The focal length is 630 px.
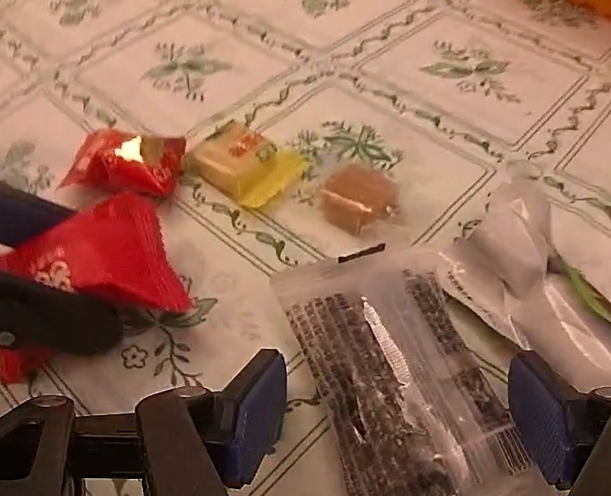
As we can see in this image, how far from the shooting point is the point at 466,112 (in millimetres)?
252

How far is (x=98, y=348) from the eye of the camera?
17.6 centimetres

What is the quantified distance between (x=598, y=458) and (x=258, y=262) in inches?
5.75

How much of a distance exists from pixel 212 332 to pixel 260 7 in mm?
195

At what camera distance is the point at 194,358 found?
184 millimetres

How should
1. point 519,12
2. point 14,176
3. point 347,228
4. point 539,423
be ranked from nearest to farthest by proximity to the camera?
point 539,423, point 347,228, point 14,176, point 519,12

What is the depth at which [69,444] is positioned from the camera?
0.08 m

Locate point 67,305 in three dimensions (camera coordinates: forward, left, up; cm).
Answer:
(16.2, 6.4, -1.6)

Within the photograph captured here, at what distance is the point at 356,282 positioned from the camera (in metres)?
0.17

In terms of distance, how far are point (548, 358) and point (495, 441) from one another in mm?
34

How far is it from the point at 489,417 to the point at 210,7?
0.852ft

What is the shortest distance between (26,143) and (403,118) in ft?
0.53

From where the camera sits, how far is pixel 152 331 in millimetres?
191

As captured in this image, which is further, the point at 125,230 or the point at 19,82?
the point at 19,82

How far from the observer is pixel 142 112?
0.856ft

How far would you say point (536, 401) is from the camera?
10.9cm

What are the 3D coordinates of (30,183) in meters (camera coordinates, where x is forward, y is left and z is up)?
(0.237, 0.110, 0.024)

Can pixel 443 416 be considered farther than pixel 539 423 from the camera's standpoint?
Yes

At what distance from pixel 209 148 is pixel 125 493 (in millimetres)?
123

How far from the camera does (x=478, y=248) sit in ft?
0.62

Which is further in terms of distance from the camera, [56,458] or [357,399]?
[357,399]

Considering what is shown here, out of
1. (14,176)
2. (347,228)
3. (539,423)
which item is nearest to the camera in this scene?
(539,423)

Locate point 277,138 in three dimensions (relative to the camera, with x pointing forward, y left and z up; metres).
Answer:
(0.247, 0.011, 0.043)
